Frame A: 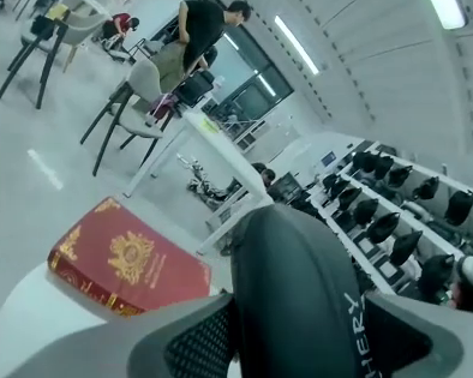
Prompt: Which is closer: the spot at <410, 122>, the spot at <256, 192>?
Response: The spot at <256, 192>.

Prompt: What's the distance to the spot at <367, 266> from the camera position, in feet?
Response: 2.8 ft.

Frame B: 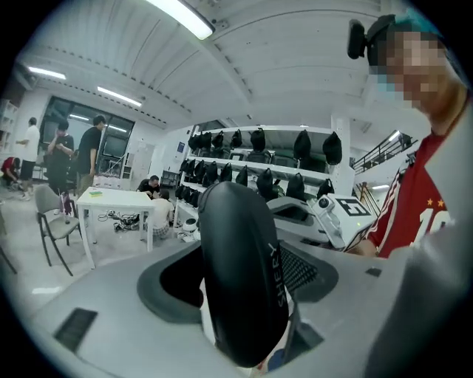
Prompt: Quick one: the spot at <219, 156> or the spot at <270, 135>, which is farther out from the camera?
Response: The spot at <219, 156>.

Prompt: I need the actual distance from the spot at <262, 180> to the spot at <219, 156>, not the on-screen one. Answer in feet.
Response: 2.9 ft.

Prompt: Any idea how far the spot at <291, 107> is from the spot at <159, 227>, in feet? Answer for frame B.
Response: 10.5 ft.

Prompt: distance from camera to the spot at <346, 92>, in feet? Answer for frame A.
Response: 8.9 ft.

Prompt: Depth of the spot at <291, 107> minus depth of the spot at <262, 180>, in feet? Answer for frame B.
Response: 2.7 ft.

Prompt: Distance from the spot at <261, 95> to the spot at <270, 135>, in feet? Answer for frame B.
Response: 4.0 ft.

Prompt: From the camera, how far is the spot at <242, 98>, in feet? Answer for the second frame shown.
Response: 5.5 ft.

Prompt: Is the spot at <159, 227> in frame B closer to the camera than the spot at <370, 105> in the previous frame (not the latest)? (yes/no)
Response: Yes.

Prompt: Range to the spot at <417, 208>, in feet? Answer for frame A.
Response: 3.1 ft.

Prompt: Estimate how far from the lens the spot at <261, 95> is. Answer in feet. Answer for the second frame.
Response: 5.6 ft.

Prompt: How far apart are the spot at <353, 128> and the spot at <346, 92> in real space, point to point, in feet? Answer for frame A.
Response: 3.5 ft.

